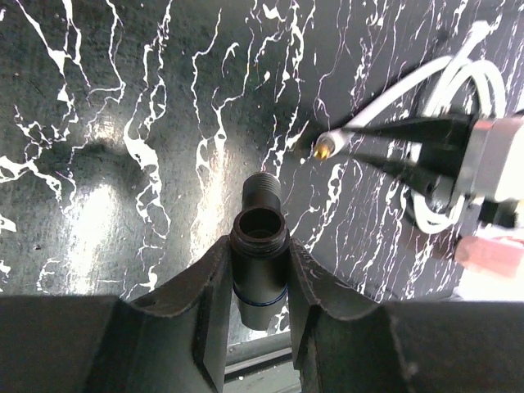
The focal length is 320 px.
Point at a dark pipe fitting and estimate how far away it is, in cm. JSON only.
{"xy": [254, 292], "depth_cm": 13.4}
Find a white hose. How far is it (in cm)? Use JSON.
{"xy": [459, 69], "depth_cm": 46.9}
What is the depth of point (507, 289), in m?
0.746
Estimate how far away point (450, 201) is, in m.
0.233
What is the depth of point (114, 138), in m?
0.205
